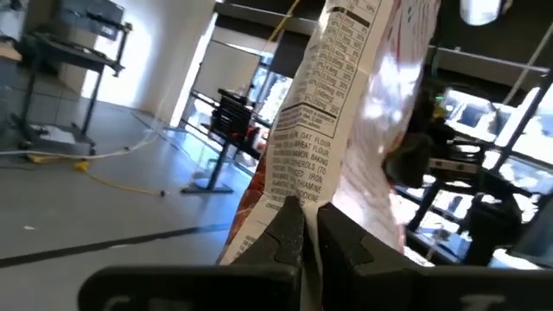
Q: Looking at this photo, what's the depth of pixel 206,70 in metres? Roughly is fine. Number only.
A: 4.4
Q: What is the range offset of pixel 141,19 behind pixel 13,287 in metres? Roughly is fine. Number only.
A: 2.6
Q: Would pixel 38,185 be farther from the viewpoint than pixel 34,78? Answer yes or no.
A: No.
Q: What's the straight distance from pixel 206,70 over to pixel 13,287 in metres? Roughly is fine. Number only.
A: 3.7
